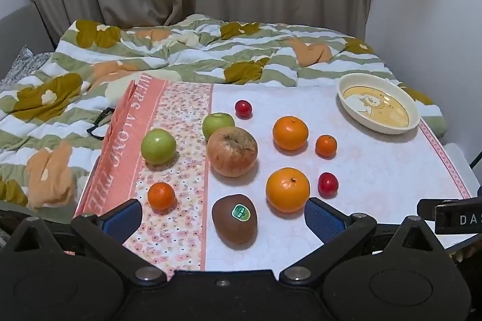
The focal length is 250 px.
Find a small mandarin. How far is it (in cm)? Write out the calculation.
Location: (161, 195)
Endpoints: (147, 196), (175, 196)
Apparent size = 175 − 147 = 28 px
True size ≈ 3.7 cm
Distance from the camera = focal length × true size / apparent size = 250 × 3.7 / 28 = 33.0 cm
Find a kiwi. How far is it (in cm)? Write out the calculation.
Location: (235, 221)
Endpoints: (214, 226), (257, 218)
Apparent size = √((257 − 214)² + (226 − 218)²) = 44 px
True size ≈ 5.1 cm
Distance from the camera = focal length × true size / apparent size = 250 × 5.1 / 44 = 29.0 cm
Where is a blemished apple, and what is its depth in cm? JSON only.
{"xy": [231, 151], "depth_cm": 32.7}
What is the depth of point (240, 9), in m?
1.431
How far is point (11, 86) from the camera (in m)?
0.779
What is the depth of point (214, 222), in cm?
29.3
